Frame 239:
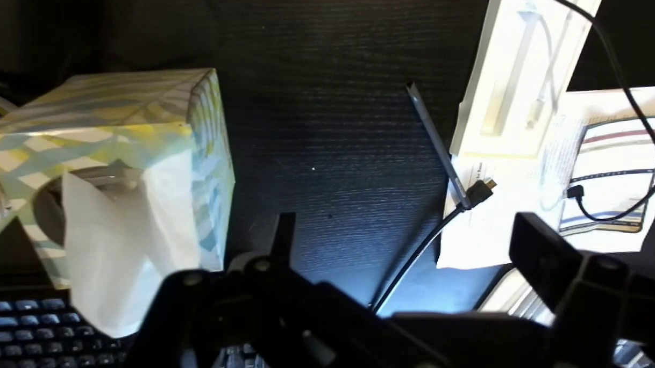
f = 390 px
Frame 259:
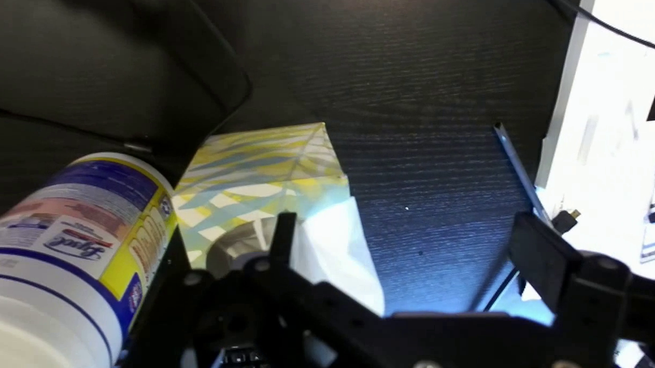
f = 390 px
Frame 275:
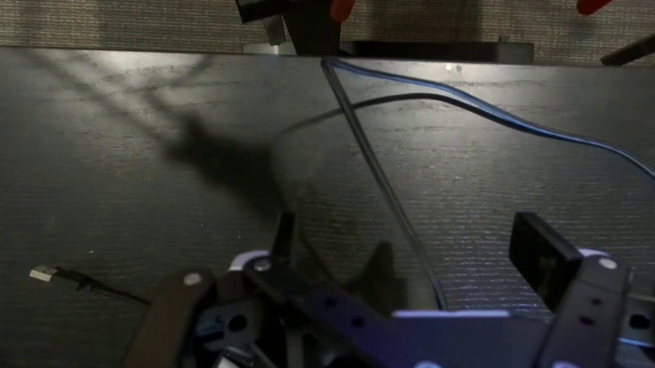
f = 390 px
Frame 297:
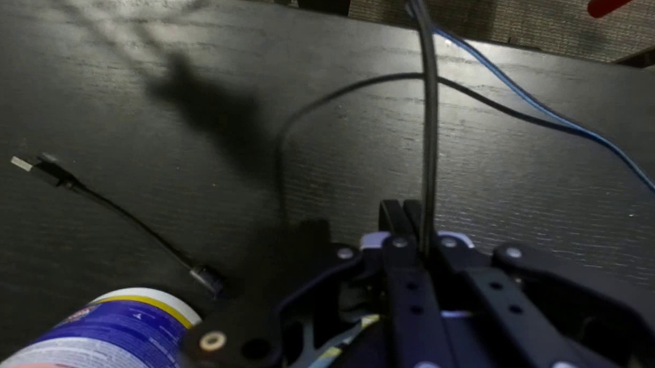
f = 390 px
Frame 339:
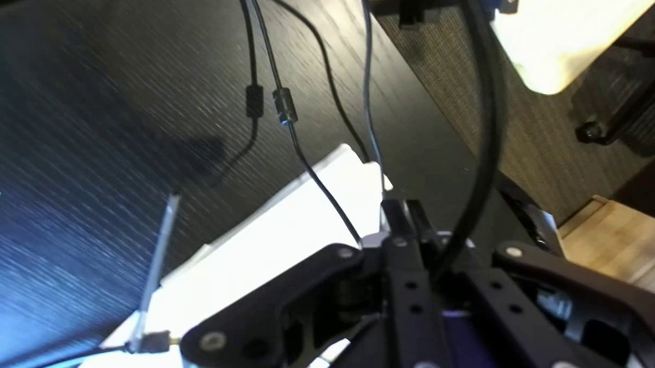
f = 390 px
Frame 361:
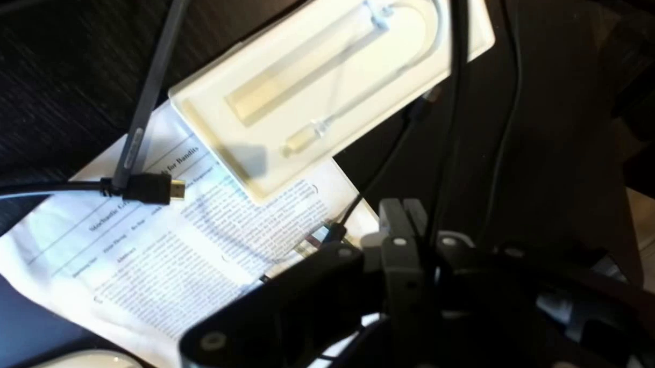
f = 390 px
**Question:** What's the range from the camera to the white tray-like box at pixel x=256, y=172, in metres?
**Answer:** Roughly 0.267 metres.

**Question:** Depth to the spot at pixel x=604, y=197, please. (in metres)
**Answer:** About 0.424 metres.

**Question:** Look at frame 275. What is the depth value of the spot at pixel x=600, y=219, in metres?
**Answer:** Roughly 0.276 metres.

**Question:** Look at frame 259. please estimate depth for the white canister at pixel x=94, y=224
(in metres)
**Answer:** 0.251 metres from the camera.

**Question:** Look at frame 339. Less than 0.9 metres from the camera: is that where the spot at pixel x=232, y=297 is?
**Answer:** Yes

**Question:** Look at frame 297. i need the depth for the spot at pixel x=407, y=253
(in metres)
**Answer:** 0.123 metres from the camera.

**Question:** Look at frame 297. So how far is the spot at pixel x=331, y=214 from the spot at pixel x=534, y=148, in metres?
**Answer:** About 0.149 metres.

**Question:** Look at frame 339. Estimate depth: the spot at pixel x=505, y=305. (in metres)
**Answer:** Looks like 0.090 metres.

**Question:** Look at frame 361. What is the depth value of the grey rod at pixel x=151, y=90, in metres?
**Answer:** 0.235 metres or so.

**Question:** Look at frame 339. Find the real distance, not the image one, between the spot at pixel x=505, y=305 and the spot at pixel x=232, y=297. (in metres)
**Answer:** Somewhere around 0.330 metres.

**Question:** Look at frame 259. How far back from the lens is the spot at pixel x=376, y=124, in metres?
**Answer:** I'd say 0.378 metres.

